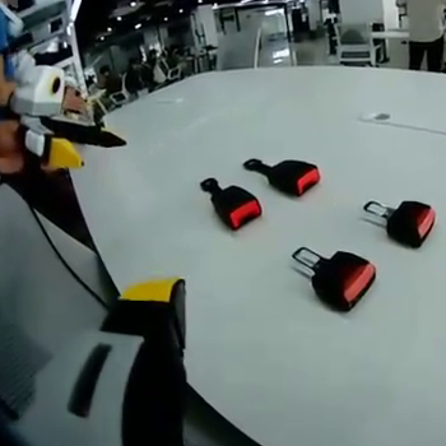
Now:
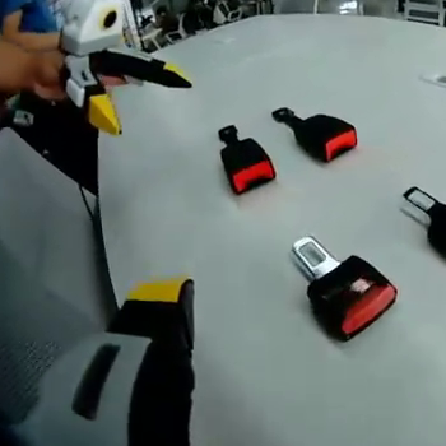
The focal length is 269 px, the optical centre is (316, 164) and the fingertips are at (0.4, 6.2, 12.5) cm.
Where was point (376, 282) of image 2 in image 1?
[359, 262]
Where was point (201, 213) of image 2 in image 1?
[204, 247]
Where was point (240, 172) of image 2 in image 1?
[233, 212]
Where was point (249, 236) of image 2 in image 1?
[252, 257]
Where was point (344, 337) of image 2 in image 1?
[347, 307]
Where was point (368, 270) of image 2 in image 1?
[353, 259]
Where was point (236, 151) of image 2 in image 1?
[222, 197]
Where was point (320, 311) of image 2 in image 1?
[324, 292]
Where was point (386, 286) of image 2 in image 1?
[369, 266]
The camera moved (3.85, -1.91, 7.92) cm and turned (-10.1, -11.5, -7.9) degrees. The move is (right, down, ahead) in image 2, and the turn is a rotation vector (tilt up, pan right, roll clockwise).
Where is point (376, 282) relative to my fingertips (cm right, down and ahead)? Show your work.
Match in image 1: (359, 262)
Lens distortion: large, but it mostly cancels out here
Corrected for the turn = (359, 262) rotated by (10.1, 11.5, 7.9) degrees = (402, 223)
Shift in y = 223 - 282 = -59 px
Pixels from centre = 223 - 164 = 59 px
Depth = (focal length · move down - pixels from centre · move ahead) / shift = (269 · (-1.91) - 59 · 7.92) / (-59) = (-513.79 - 467.28) / (-59) = -981.07 / (-59) = 16.6 cm
Right of the camera ≈ 4.1 cm
Down from the camera ≈ 8.0 cm
From the fingertips = (right, down, depth) - fingertips = (4.1, 8.0, 16.6) - (0.4, 6.2, 12.5) = (3.7, 1.8, 4.1) cm
Would the fingertips close on that exact spot? no
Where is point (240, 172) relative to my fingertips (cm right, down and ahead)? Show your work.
Match in image 1: (233, 212)
Lens distortion: small
Corrected for the turn = (233, 212) rotated by (10.1, 11.5, 7.9) degrees = (288, 156)
Shift in x = 288 - 240 = 48 px
Pixels from centre = 288 - 316 = -28 px
Depth = (focal length · move right - pixels from centre · move ahead) / shift = (269 · 3.85 - (-28) · 7.92) / 48 = (1035.65 - (-221.76)) / 48 = 1257.41 / 48 = 26.2 cm
Right of the camera ≈ -7.6 cm
Down from the camera ≈ 0.9 cm
From the fingertips = (right, down, depth) - fingertips = (-7.6, 0.9, 26.2) - (0.4, 6.2, 12.5) = (-8.0, -5.3, 13.7) cm
Would the fingertips close on that exact spot? no
